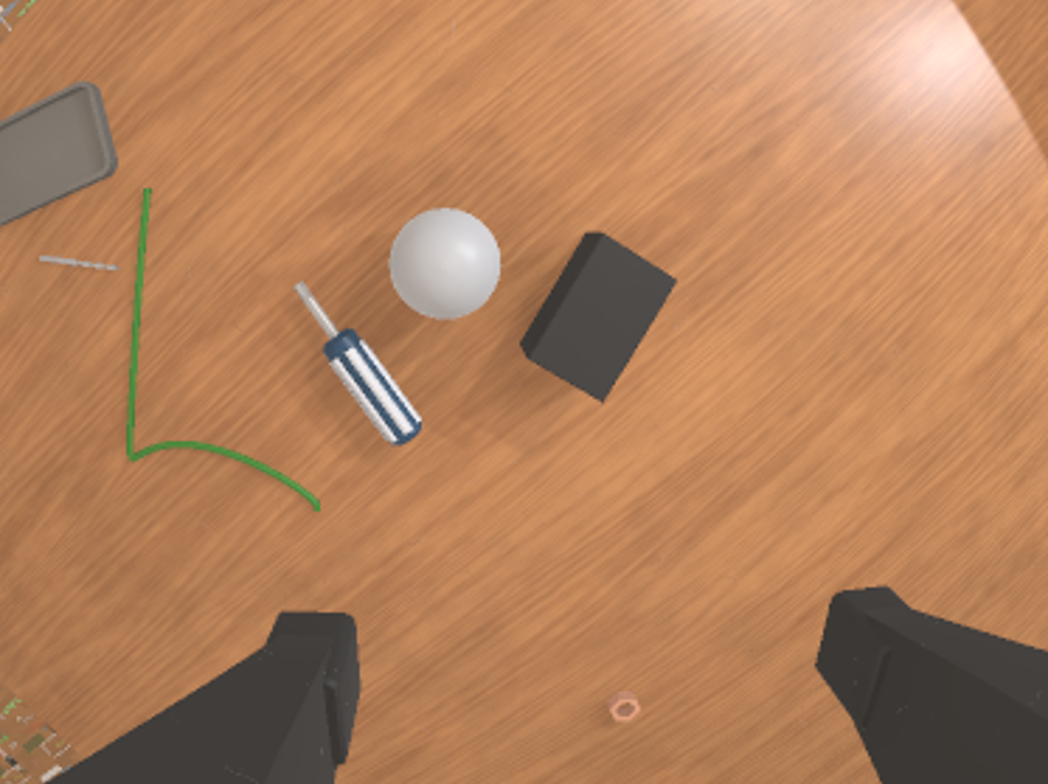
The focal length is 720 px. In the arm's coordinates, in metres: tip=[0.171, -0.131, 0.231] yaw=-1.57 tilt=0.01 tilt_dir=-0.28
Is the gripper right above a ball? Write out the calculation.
Ball: pixel (445, 262)
Spot straight below the gripper: (490, 318)
Gap right in the image ≈ -0.024 m
Gap up in the image ≈ 0.034 m
Image right, in the arm's axes = (cos(yaw), sin(yaw)) = (cos(-1.57), sin(-1.57)) = (0.001, -1.000)
Image up, in the arm's axes = (-sin(yaw), cos(yaw)) = (1.000, 0.001)
Move = gap right × image right + gap up × image up = -0.024 × (0.001, -1.000) + 0.034 × (1.000, 0.001) = (0.034, 0.024) m
Goal = tip + move = (0.171, -0.131) + (0.034, 0.024) = (0.205, -0.107) m
Length of the move = √(0.034² + 0.024²) = 0.042 m
Lined up (within 0.02 m)? 0.042 ≥ 0.02, so no
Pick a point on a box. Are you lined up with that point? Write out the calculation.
Box: pixel (597, 316)
Spot straight below the gripper: (490, 318)
Gap right in the image ≈ 0.050 m
Gap up in the image ≈ 0.007 m
Image right, in the arm's axes = (cos(yaw), sin(yaw)) = (cos(-1.57), sin(-1.57)) = (0.001, -1.000)
Image up, in the arm's axes = (-sin(yaw), cos(yaw)) = (1.000, 0.001)
Move = gap right × image right + gap up × image up = 0.050 × (0.001, -1.000) + 0.007 × (1.000, 0.001) = (0.007, -0.050) m
Goal = tip + move = (0.171, -0.131) + (0.007, -0.050) = (0.178, -0.181) m
Length of the move = √(0.007² + (-0.050)²) = 0.050 m
Lined up (within 0.02 m)? 0.050 ≥ 0.02, so no
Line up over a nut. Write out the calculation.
Nut: pixel (619, 701)
Spot straight below the gripper: (490, 318)
Gap right in the image ≈ 0.088 m
Gap up in the image ≈ -0.255 m
Image right, in the arm's axes = (cos(yaw), sin(yaw)) = (cos(-1.57), sin(-1.57)) = (0.001, -1.000)
Image up, in the arm's axes = (-sin(yaw), cos(yaw)) = (1.000, 0.001)
Move = gap right × image right + gap up × image up = 0.088 × (0.001, -1.000) + (-0.255) × (1.000, 0.001) = (-0.255, -0.088) m
Goal = tip + move = (0.171, -0.131) + (-0.255, -0.088) = (-0.084, -0.219) m
Length of the move = √((-0.255)² + (-0.088)²) = 0.270 m
Lined up to begin with (within 0.02 m)? 0.270 ≥ 0.02, so no
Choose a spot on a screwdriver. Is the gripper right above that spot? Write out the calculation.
Screwdriver: pixel (366, 377)
Spot straight below the gripper: (490, 318)
Gap right in the image ≈ -0.068 m
Gap up in the image ≈ -0.029 m
Image right, in the arm's axes = (cos(yaw), sin(yaw)) = (cos(-1.57), sin(-1.57)) = (0.001, -1.000)
Image up, in the arm's axes = (-sin(yaw), cos(yaw)) = (1.000, 0.001)
Move = gap right × image right + gap up × image up = -0.068 × (0.001, -1.000) + (-0.029) × (1.000, 0.001) = (-0.029, 0.068) m
Goal = tip + move = (0.171, -0.131) + (-0.029, 0.068) = (0.142, -0.063) m
Length of the move = √((-0.029)² + 0.068²) = 0.074 m
Lined up (within 0.02 m)? 0.074 ≥ 0.02, so no
